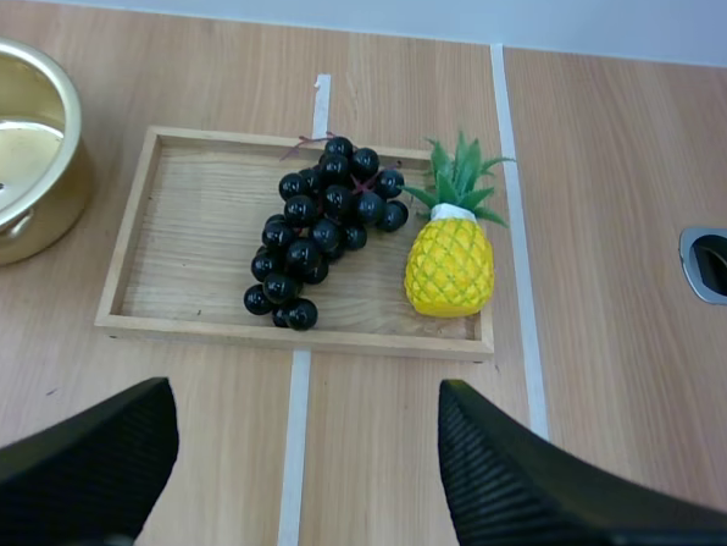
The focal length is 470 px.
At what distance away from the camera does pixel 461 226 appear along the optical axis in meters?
0.305

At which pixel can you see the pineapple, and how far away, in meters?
[451,259], 0.291 meters

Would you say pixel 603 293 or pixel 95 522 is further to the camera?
pixel 603 293

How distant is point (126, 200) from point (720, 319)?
18.49 inches

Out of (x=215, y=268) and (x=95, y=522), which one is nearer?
(x=95, y=522)

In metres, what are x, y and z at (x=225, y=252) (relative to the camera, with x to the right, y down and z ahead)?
(-0.100, -0.015, 0.341)

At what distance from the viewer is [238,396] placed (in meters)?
0.312

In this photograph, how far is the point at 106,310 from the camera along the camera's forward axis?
301 millimetres

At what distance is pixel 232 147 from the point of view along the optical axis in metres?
0.366

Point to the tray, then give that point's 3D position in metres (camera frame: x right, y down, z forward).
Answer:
[188, 236], at (-0.128, -0.027, 0.343)

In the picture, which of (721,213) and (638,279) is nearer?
(638,279)

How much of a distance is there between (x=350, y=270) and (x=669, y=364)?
0.809 feet

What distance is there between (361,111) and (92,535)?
38.2 cm

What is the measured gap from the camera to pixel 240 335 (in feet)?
0.999

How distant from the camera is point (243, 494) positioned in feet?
0.952

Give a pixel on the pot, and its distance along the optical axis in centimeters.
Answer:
(10, 145), 36.1 centimeters

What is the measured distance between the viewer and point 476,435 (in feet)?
0.290

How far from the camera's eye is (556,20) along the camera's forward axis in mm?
430

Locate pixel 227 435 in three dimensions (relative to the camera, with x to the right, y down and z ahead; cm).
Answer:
(-8.7, 10.4, 30.2)

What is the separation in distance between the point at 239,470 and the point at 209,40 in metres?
0.366
